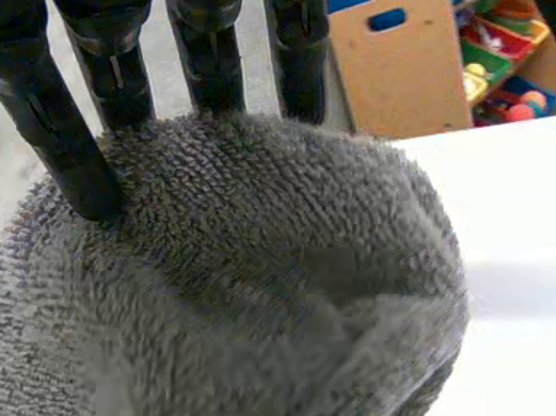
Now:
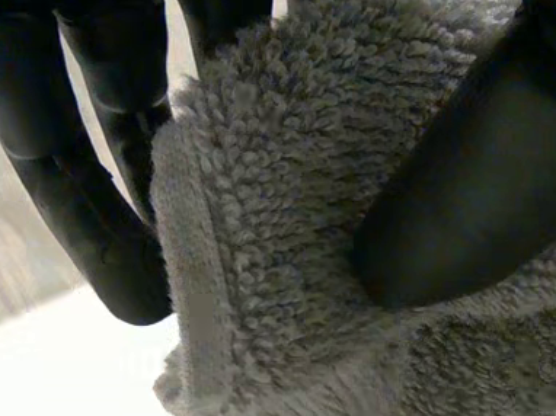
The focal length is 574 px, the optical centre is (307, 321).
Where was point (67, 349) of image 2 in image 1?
out of view
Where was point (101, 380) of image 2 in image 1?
out of view
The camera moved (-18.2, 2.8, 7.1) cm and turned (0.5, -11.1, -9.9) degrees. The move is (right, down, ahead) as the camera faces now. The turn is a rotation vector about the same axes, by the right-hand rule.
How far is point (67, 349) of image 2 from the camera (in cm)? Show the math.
In image 1: out of view, so can't triangulate
Depth ≈ 48.5 cm
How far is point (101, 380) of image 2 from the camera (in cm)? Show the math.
In image 1: out of view, so can't triangulate
Depth ≈ 41.4 cm
